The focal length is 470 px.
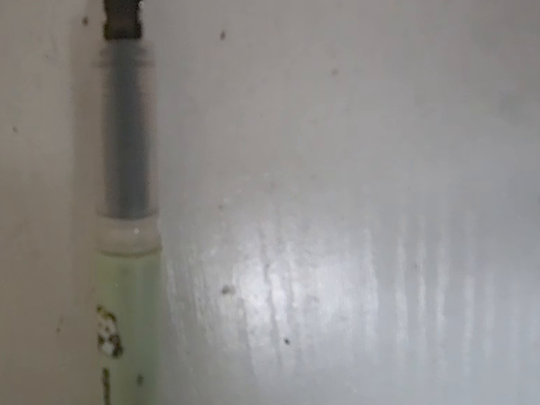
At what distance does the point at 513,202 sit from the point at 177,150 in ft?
0.211

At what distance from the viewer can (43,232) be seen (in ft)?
0.254

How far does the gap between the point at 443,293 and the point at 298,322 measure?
0.029 m

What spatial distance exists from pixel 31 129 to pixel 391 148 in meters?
0.064

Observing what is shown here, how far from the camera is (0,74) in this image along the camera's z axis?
69mm

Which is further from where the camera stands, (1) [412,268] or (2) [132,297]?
(1) [412,268]

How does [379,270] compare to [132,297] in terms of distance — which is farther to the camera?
[379,270]

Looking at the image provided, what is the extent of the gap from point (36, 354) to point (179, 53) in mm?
59

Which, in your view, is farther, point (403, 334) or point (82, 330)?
point (403, 334)

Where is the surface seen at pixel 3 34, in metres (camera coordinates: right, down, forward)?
(-0.043, -0.026, 0.068)

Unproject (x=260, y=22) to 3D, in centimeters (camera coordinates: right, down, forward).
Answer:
(-0.2, -2.8, 8.1)

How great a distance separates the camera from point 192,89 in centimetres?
8.0

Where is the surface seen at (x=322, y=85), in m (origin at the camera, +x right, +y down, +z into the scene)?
(0.008, -0.019, 0.087)

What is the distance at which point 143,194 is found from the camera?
7.8cm

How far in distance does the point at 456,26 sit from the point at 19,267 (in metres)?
0.086

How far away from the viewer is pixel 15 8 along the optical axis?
0.068m

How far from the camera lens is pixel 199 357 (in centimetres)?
9.3

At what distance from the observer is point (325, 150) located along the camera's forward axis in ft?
0.297

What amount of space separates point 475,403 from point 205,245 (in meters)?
0.067

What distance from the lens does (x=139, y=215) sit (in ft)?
0.257

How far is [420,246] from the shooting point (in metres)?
0.101
